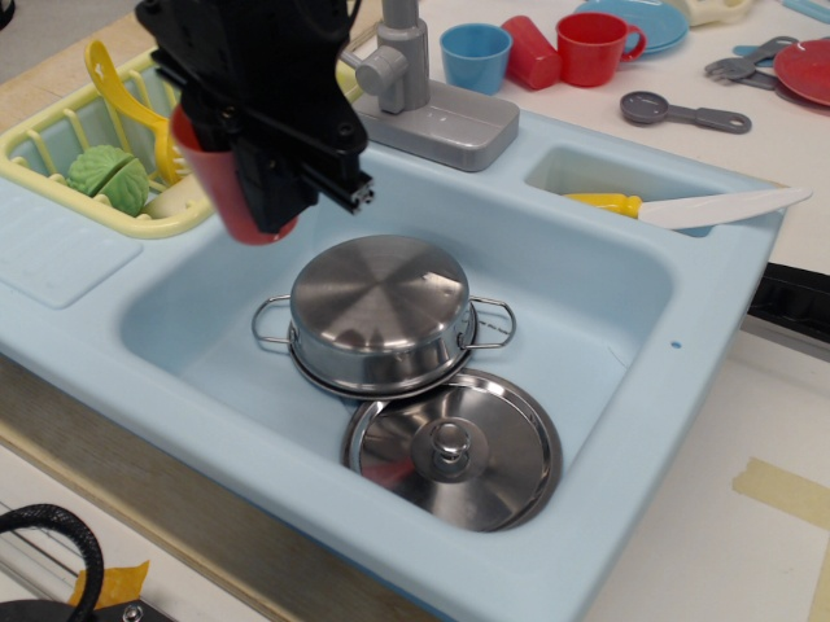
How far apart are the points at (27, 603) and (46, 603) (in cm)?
0.6
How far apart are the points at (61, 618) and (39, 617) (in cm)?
0.8
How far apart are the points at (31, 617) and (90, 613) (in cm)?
1.9
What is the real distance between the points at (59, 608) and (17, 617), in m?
0.013
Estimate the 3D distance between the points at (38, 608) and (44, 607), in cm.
0.2
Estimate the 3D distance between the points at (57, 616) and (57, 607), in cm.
0.3
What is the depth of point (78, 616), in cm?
26.3
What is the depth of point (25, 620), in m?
0.262
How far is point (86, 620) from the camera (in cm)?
26.2
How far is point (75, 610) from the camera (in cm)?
26.4
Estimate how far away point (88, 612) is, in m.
0.264
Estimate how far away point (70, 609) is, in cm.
26.4
